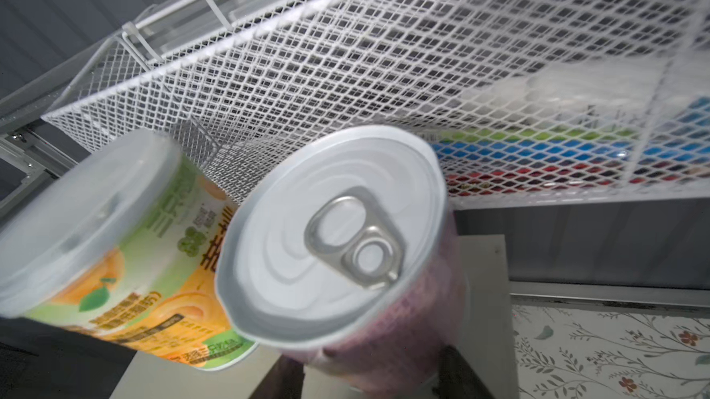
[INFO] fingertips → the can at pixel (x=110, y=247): 0.090 m
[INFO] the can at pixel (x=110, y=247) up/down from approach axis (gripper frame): up 0.039 m
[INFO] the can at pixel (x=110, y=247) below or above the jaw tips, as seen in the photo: above
